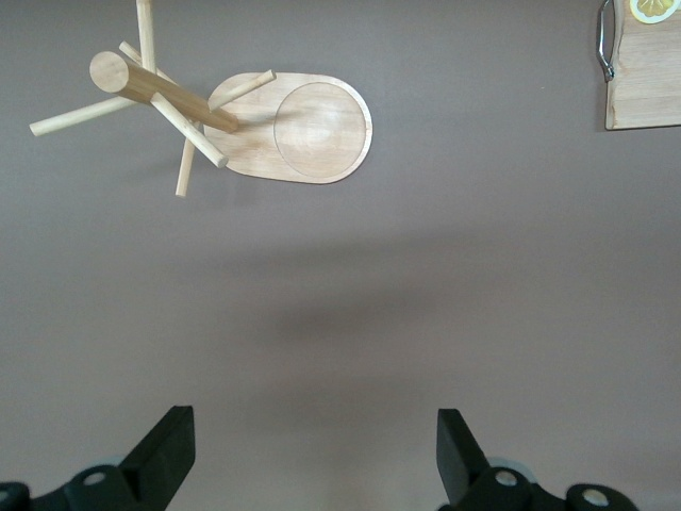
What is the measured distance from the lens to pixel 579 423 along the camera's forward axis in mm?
638

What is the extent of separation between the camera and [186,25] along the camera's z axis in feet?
1.702

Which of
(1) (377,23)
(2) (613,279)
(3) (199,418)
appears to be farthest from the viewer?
(3) (199,418)

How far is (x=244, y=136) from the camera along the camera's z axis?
1.781ft

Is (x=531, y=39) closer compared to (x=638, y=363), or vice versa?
(x=531, y=39)

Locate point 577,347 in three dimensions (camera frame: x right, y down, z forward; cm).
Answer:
(34.9, 13.1, 61.2)

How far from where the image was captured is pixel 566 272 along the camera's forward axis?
0.587 m

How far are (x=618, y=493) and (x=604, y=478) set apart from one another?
72.7 cm

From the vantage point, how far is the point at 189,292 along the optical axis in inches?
23.31

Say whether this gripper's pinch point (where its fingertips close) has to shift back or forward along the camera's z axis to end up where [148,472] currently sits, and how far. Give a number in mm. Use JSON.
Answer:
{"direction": "back", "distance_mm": 49}

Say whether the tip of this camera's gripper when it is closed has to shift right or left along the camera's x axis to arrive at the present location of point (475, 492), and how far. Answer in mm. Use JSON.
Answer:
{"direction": "right", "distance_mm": 43}

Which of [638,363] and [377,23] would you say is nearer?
[377,23]

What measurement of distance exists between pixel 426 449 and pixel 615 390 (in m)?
0.304

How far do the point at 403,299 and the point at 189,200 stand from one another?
330 mm

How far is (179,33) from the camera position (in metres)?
0.521

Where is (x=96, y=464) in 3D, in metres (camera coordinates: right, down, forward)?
(-0.394, 0.326, 0.651)

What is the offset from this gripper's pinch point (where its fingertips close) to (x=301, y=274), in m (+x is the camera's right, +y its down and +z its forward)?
(-0.049, -0.042, 0.422)

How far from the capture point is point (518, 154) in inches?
21.77

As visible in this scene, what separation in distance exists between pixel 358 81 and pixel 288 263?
260 mm

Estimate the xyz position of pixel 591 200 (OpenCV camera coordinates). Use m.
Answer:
(0.342, -0.082, 0.566)

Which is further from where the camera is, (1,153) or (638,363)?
(638,363)

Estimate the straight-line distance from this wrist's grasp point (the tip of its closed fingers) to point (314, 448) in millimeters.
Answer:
537

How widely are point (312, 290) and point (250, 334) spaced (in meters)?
0.114

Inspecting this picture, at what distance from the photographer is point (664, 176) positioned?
0.560 meters

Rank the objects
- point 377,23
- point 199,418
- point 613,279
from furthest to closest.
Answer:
1. point 199,418
2. point 613,279
3. point 377,23

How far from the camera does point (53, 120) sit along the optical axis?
30.2 centimetres

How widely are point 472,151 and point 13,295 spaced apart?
0.681 meters
